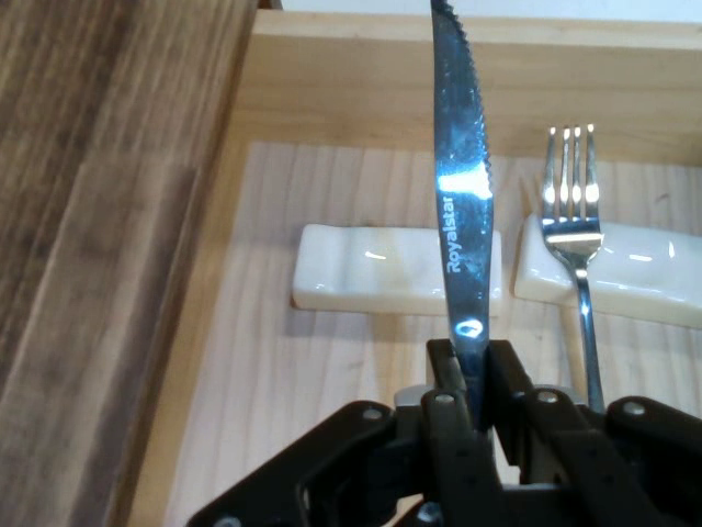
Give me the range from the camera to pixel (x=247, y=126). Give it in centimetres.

38.7 centimetres

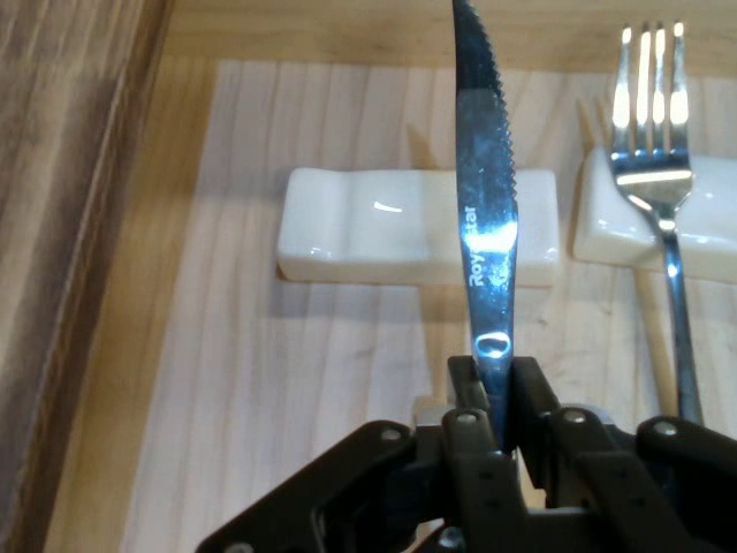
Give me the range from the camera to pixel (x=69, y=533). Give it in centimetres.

25.2 centimetres

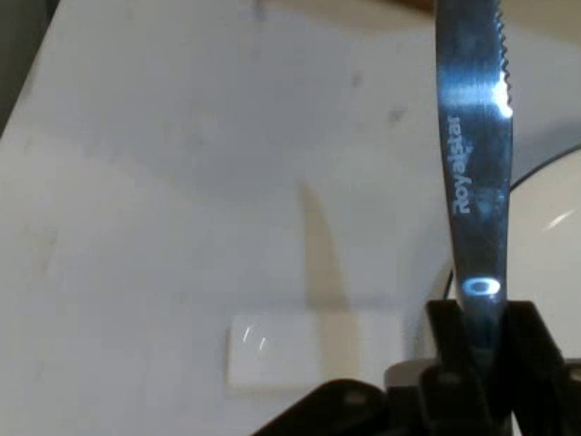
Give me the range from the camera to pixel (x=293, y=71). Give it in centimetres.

42.0 centimetres

